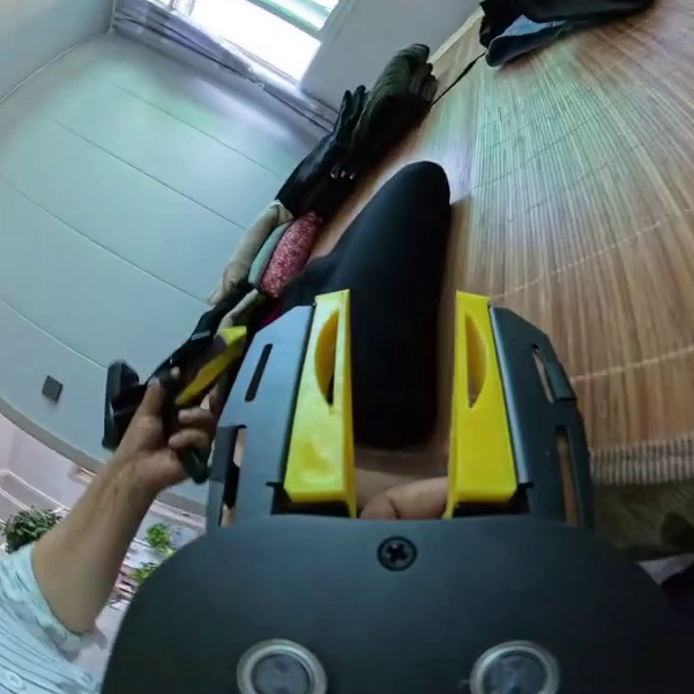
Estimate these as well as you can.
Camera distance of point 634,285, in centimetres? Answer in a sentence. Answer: Point 634,285 appears at a camera distance of 12.1cm.
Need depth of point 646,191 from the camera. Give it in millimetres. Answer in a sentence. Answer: From where the picture was taken, point 646,191 is about 124mm away.
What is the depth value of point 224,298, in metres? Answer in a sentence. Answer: The depth of point 224,298 is 1.135m.
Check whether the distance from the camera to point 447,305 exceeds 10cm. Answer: yep
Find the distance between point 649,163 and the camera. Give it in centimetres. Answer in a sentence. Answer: From where the picture was taken, point 649,163 is about 12.3cm away.
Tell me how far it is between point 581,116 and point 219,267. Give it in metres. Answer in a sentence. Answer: Point 581,116 and point 219,267 are 2.184m apart.
